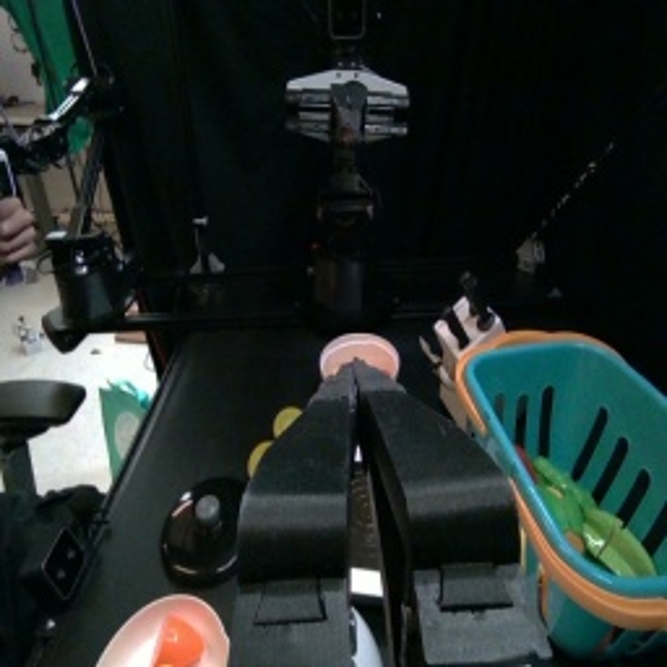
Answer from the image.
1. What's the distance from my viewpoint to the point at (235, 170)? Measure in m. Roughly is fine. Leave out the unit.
0.81
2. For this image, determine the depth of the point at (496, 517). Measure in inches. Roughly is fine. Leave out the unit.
3
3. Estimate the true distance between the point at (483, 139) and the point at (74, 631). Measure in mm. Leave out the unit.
863
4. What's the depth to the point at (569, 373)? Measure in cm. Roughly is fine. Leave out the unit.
49
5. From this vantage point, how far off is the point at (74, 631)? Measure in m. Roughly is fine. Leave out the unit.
0.38
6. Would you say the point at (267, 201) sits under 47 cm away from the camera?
no
